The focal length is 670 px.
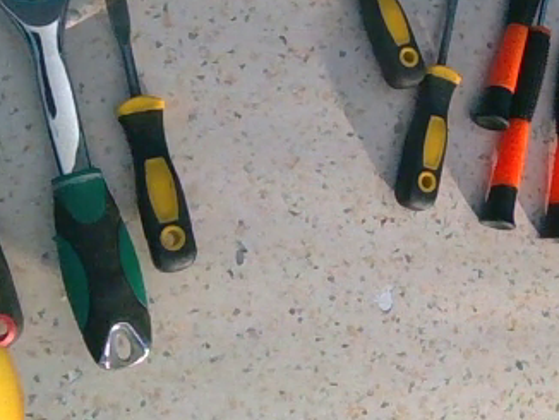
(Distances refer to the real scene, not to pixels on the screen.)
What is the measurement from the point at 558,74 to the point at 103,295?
223 mm

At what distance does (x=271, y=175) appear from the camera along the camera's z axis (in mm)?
259

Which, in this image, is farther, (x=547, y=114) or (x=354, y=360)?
(x=547, y=114)

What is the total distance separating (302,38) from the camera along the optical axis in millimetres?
263

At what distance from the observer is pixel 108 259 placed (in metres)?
0.223

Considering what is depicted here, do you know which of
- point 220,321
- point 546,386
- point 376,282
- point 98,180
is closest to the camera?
point 98,180

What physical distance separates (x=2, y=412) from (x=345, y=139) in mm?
191

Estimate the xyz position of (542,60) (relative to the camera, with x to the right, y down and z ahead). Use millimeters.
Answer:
(119, -67, 288)

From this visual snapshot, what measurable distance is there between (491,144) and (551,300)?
3.02 inches

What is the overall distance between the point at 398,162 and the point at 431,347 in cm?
7.8

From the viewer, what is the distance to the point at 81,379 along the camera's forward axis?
0.778 feet

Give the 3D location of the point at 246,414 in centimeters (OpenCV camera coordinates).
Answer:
(-1.2, 7.4, 25.5)

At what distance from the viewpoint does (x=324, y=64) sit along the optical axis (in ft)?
0.873

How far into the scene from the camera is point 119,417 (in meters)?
0.241

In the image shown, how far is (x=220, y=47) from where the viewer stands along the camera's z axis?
25.3cm

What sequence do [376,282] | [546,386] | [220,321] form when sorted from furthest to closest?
[546,386] > [376,282] > [220,321]

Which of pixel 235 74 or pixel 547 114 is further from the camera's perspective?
pixel 547 114

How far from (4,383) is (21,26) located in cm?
15.2

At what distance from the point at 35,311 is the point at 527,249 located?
20.3cm

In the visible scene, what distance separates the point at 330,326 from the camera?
0.266 m

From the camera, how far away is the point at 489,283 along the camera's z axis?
289 millimetres

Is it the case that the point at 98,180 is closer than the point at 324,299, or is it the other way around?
the point at 98,180

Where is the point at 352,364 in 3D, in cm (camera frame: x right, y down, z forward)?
(2.9, 6.0, 26.8)
